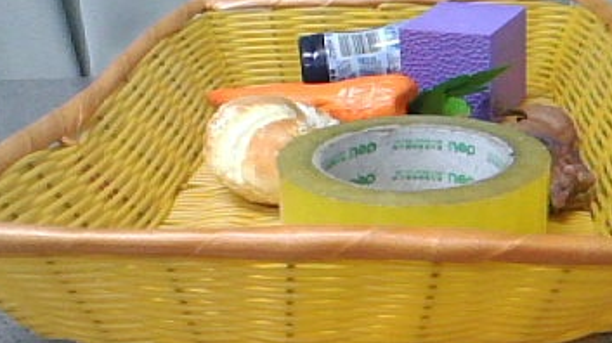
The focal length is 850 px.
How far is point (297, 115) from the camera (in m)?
0.430
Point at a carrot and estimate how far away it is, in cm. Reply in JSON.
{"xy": [373, 96], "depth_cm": 49.7}
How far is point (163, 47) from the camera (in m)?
0.542
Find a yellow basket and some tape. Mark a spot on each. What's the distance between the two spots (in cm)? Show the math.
Yellow basket: pixel (196, 269), depth ≈ 28.0 cm
Tape: pixel (415, 170), depth ≈ 39.0 cm
Gap across the image ≈ 8.8 cm
Depth gap = 39.0 - 28.0 = 11.0 cm
Distance = √(gap across the image² + depth gap²) = √(8.8² + 11.0²) = 14.1 cm
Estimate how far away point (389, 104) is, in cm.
49.2
